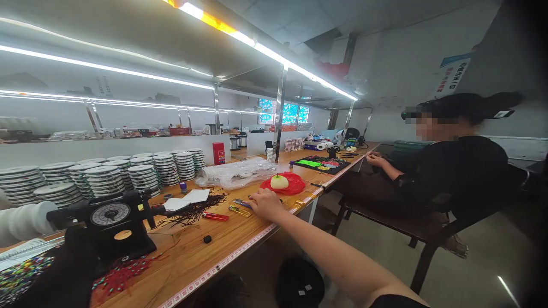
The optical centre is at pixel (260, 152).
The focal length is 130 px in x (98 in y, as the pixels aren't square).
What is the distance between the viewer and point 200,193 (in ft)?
1.690

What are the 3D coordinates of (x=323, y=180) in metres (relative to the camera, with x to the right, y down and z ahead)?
(0.321, 0.192, 0.689)

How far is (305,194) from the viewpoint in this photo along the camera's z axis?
21.72 inches

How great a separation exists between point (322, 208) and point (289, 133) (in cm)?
109.3

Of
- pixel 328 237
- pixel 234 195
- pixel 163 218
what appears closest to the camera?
pixel 328 237

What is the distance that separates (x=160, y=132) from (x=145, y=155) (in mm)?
2528

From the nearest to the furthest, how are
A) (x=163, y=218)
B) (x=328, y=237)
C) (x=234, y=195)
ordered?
(x=328, y=237) < (x=163, y=218) < (x=234, y=195)

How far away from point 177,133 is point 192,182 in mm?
2806

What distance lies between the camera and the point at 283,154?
1.596 m

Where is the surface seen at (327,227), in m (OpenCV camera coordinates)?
(0.550, 0.835, 1.107)

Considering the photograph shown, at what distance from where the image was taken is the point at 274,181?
0.553m

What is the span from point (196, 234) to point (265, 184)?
1.073 feet

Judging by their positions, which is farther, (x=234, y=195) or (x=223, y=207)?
(x=234, y=195)

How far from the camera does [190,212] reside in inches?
16.39

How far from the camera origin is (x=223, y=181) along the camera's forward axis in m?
0.542

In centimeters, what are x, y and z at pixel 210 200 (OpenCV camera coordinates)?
(-18.1, 23.0, 48.1)

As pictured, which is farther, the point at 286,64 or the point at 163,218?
the point at 286,64

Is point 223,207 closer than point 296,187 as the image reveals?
Yes

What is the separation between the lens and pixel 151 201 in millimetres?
480

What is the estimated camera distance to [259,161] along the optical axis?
0.758m

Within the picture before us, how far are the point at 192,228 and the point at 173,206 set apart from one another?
0.438 feet

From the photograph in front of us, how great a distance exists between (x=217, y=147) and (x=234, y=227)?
1.821ft

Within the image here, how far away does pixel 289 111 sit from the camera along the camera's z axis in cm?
414.0
